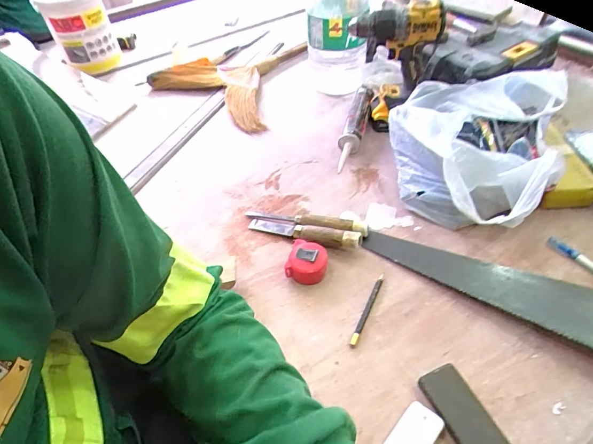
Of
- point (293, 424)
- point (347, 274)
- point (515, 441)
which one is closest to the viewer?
point (293, 424)

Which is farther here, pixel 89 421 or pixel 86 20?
pixel 86 20

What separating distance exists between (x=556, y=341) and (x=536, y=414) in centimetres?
10.4

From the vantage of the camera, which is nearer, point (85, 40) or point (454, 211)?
point (454, 211)

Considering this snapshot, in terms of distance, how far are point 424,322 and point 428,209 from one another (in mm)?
219

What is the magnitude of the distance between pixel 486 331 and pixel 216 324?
40.5 centimetres

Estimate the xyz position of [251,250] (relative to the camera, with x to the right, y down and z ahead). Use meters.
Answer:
(-0.079, 0.050, 0.669)

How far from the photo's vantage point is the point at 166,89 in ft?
3.624

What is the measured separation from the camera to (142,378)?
376 mm

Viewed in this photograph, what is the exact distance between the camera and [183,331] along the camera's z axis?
323 mm

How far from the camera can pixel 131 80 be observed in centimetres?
114.3

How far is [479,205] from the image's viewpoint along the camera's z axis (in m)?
0.648

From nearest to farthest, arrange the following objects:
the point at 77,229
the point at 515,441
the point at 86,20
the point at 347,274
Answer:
the point at 77,229 → the point at 515,441 → the point at 347,274 → the point at 86,20

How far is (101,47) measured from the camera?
3.820 ft

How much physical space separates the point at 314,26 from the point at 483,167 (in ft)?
1.913

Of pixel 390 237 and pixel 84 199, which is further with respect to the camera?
pixel 390 237

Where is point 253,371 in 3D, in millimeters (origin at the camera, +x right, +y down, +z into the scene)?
(-34, 117, 297)

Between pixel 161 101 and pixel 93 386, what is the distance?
97.4cm

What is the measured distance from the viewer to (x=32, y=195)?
190 mm

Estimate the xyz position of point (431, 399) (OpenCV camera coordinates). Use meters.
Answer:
(0.168, 0.220, 0.472)

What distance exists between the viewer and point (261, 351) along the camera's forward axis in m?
0.311

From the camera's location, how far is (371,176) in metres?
0.792

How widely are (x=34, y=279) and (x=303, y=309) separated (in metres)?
0.419
